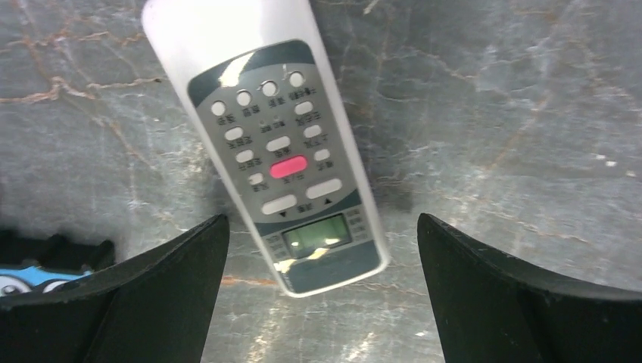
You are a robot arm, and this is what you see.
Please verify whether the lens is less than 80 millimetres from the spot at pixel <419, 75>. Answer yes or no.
no

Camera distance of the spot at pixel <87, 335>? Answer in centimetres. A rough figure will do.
6 centimetres

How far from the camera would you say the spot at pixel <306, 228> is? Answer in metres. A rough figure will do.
0.13 metres

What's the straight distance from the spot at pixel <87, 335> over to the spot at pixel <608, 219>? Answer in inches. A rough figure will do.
9 inches

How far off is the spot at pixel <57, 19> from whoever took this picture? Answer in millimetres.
114 millimetres

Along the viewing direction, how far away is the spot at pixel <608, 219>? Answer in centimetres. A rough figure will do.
17 centimetres

